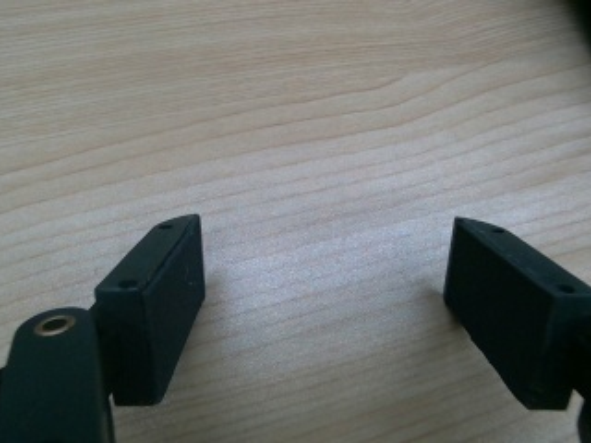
Measure the straight-line distance from point (521, 196) to point (163, 266). [centimeters]
Answer:
11.3
Point (85, 303) and point (521, 196): which is further from the camera?
Answer:
point (521, 196)
Estimate the true distance between point (108, 229) and point (429, 178). [centimeters]
Answer:
10.1
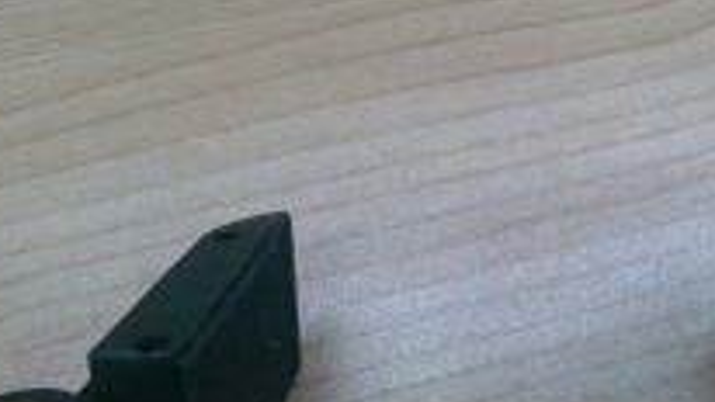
Measure the straight-line distance from point (32, 365) to point (216, 337). [centimeters]
Answer:
5.6
Point (616, 43) and point (546, 400): which is further from the camera?
Answer:
point (616, 43)
Estimate the true distance between point (546, 400) and point (616, 43). [centimeters]
Answer:
6.9
